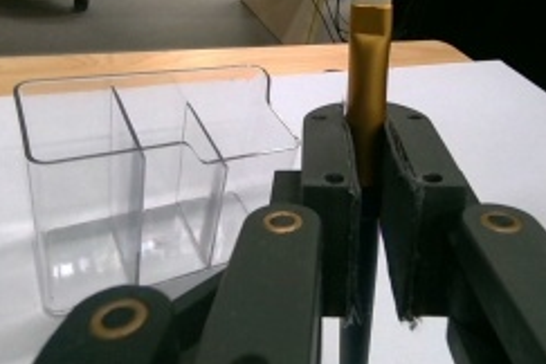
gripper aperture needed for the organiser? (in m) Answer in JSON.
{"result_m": 0.120}
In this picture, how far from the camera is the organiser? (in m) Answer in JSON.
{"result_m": 0.212}
